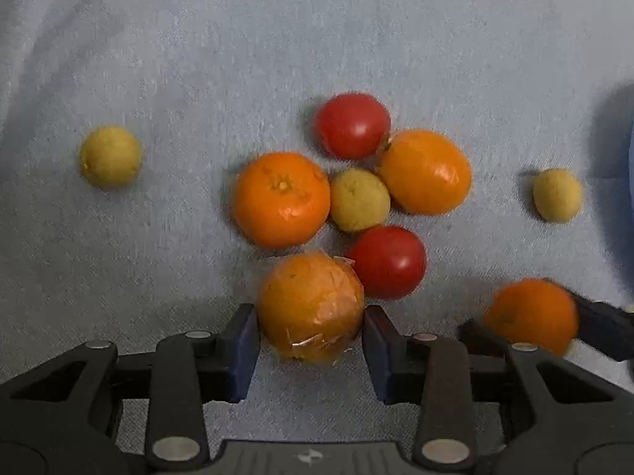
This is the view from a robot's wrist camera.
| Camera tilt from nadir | 16 degrees |
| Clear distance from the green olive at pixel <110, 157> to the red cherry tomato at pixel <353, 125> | 7.5cm |
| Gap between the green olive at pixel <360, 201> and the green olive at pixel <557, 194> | 8.4cm |
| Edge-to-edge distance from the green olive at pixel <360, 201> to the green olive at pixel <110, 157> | 8.0cm |
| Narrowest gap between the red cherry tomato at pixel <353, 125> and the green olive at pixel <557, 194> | 8.3cm |
